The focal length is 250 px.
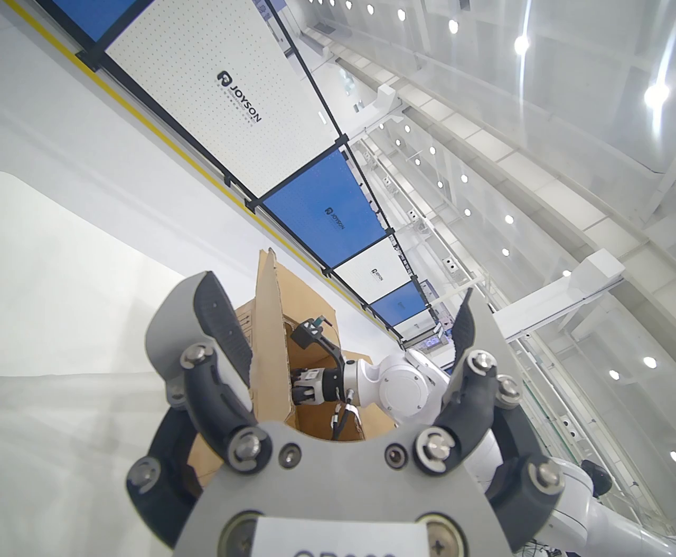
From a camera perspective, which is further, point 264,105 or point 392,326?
point 392,326

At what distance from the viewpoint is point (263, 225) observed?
100.55 inches

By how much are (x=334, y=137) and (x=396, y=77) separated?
32.751ft

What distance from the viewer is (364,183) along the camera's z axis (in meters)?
2.699

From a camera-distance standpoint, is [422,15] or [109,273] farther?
[422,15]

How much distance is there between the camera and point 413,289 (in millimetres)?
4621

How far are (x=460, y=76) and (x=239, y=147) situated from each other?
8969mm

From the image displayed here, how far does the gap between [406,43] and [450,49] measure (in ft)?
6.527

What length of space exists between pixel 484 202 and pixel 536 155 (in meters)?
2.004

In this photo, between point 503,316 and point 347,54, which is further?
point 347,54

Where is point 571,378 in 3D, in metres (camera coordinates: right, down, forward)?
(7.060, 3.110, 7.388)

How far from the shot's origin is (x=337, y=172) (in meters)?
2.508

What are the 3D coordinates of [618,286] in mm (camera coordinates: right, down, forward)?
(6580, 181, 5575)

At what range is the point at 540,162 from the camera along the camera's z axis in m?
6.900

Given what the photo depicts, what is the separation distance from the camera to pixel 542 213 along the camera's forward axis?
7.081 metres

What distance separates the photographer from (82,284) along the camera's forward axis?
13.57 inches

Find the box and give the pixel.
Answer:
(275, 327)

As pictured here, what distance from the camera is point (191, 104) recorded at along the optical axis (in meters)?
1.754
